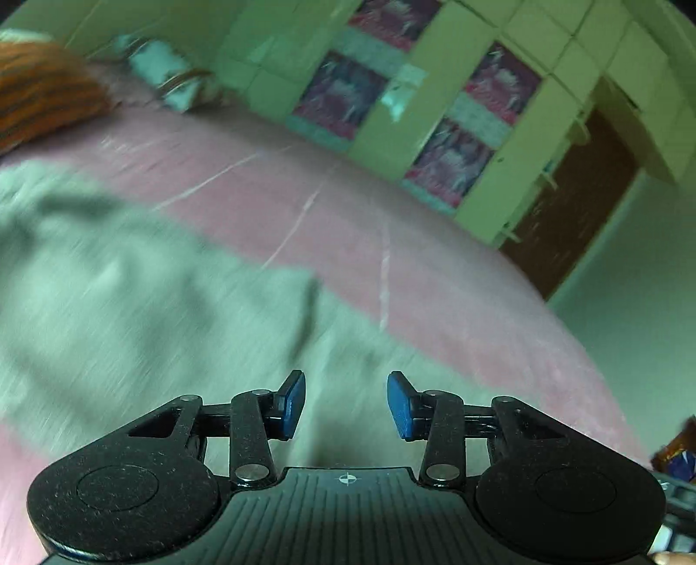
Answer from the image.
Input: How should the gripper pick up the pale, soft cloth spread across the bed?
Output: Pinch a raised fold of the cloth gently and lift it slowly so that it does not snag or drag other items along.
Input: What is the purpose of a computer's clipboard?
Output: The clipboard temporarily stores copied or cut data so that it can be pasted elsewhere.
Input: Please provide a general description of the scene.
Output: The photograph shows a bedroom seen at a tilt, with a bed covered in a pink sheet and a pale greenish-grey cloth lying across it. Cushions rest towards the far left, and pale cupboards with purplish decorative panels stand behind the bed beside a brown door. The dark jaws of a gripper with blue tips appear at the bottom.
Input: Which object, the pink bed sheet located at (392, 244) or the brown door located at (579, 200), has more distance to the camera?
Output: It would be the brown door.
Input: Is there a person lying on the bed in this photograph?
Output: No, there is no person lying on the bed.
